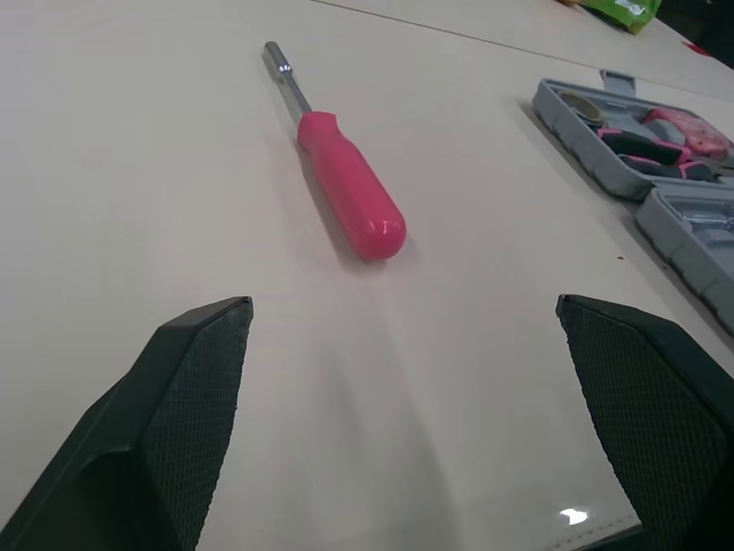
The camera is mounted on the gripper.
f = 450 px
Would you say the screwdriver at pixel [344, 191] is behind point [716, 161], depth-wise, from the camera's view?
No.

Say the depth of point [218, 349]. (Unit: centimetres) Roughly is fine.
It's 8 cm away.

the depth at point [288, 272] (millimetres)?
Somewhere near 159 mm.

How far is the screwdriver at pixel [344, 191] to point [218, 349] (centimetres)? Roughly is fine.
11 cm or so.

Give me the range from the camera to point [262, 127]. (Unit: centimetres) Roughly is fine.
It's roughly 21 cm from the lens.

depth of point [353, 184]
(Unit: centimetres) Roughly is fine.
Close to 17 cm.

